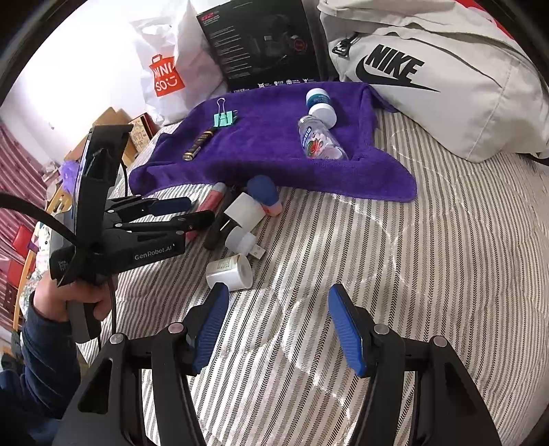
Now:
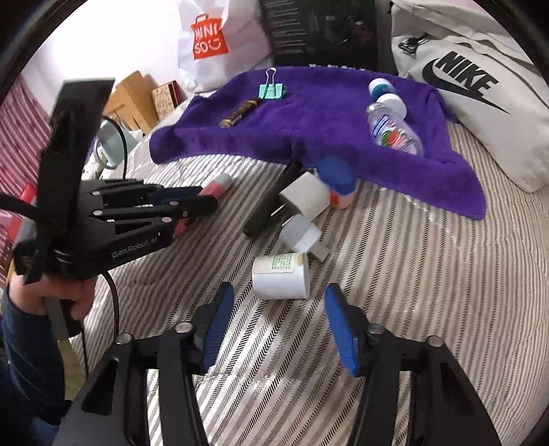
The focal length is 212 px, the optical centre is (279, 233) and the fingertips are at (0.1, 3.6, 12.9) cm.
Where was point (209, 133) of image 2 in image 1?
[174, 168]
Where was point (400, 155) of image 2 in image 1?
[317, 162]
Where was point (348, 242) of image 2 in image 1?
[280, 241]
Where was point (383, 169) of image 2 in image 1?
[305, 177]
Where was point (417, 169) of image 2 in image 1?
[334, 171]
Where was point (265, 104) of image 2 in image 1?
[220, 132]
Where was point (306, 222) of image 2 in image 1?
[243, 231]
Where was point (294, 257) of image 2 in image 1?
[232, 258]
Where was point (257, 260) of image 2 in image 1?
[208, 264]
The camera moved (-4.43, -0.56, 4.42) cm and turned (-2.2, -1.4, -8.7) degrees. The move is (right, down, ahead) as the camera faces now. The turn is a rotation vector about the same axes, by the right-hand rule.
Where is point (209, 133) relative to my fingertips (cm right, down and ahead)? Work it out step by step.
Same point in image 1: (174, 168)
Lens distortion: too large to triangulate
Depth by eye ~ 20.9 cm
Right of the camera ~ -7.8 cm
Down from the camera ~ -11.3 cm
From the fingertips = (right, down, depth) - fingertips = (-7.8, -11.3, 20.9) - (0.1, 3.6, 12.9) = (-7.9, -14.9, 8.0) cm
Between the fingers? no
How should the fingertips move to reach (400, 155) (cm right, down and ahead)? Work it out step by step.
Same point in image 1: (317, 162)
Lens distortion: too large to triangulate
Depth by eye ~ 13.1 cm
Right of the camera ~ 9.1 cm
Down from the camera ~ -5.9 cm
From the fingertips = (right, down, depth) - fingertips = (9.1, -5.9, 13.1) - (0.1, 3.6, 12.9) = (9.0, -9.5, 0.2) cm
Between the fingers? no
